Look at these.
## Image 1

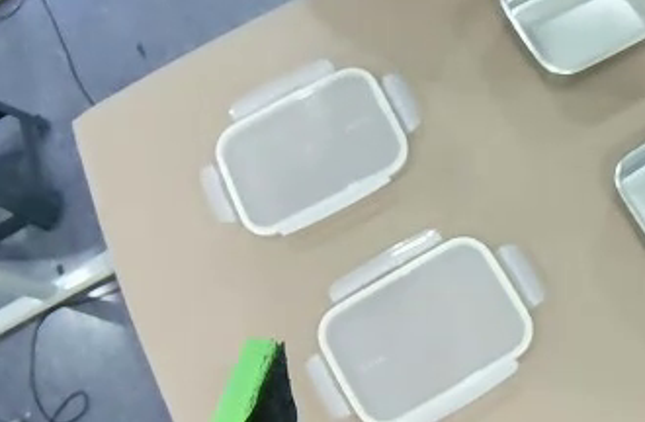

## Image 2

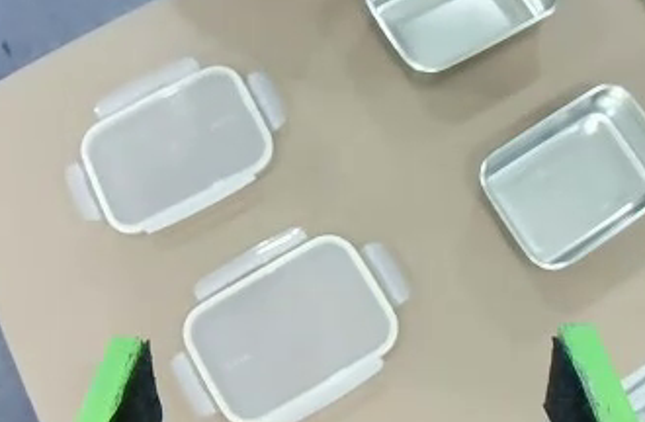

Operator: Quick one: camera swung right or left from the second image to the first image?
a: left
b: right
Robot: a
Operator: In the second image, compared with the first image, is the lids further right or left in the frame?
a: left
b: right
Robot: a
